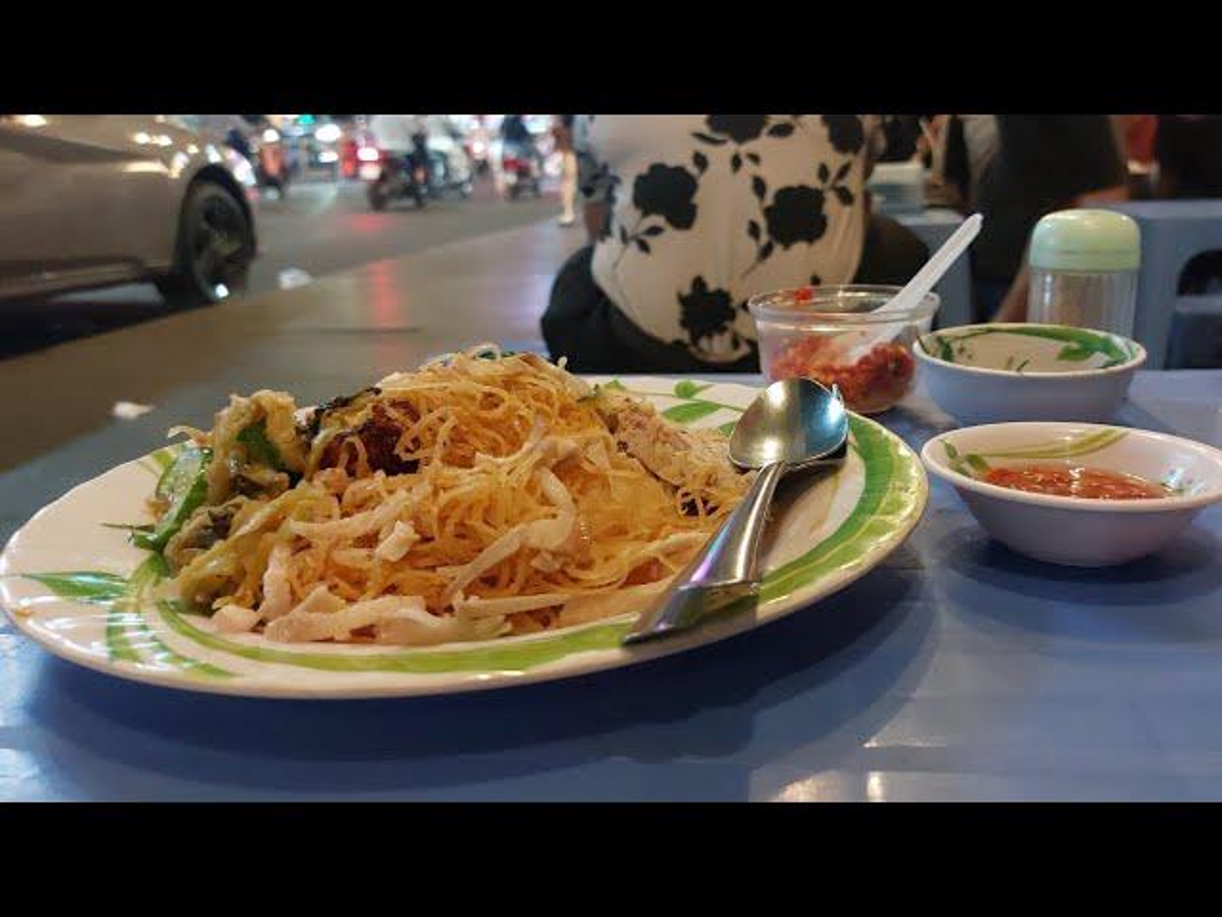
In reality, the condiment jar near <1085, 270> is 2.2 in wide.
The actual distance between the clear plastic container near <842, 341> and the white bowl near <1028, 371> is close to 3.2 in.
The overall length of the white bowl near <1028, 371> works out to 3.5 in.
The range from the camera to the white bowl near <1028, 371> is 25.3 in.
